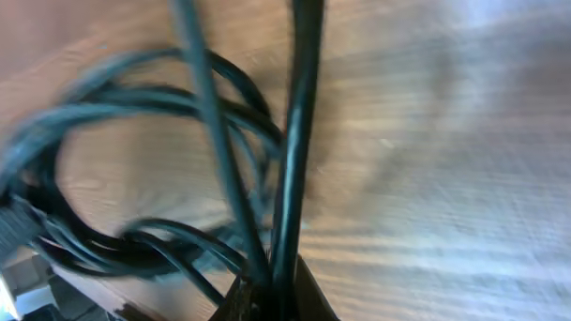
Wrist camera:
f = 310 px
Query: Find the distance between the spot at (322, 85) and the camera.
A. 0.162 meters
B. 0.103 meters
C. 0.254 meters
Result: A.
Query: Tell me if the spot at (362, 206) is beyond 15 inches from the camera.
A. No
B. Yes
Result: A.
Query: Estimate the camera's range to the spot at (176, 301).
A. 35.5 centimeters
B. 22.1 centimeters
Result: A.
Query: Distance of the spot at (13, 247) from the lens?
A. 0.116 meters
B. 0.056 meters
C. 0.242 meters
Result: A.
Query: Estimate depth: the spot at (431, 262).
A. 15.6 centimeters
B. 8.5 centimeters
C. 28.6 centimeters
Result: A.
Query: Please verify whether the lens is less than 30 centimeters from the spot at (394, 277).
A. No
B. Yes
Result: B.
